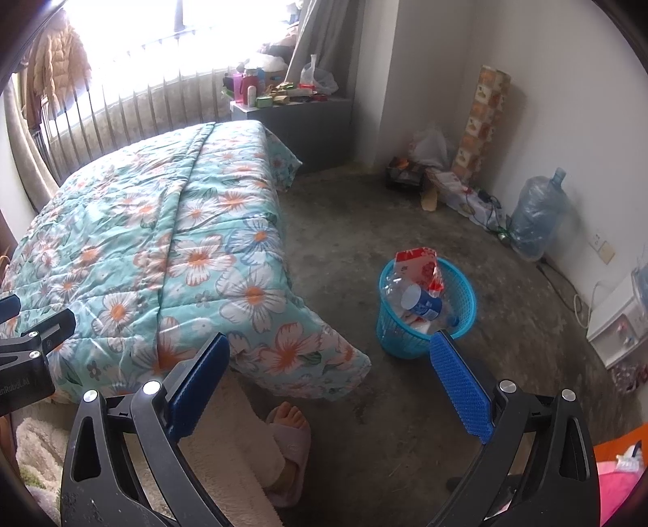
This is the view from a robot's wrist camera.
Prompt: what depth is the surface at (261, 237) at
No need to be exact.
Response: 10 inches

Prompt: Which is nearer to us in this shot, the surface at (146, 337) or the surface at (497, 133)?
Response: The surface at (146, 337)

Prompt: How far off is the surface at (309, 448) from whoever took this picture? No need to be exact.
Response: 19 inches

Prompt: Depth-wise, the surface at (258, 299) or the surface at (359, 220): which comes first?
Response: The surface at (258, 299)

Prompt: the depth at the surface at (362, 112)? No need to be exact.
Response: 47 inches

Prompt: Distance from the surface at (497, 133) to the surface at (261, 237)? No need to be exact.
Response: 58 inches

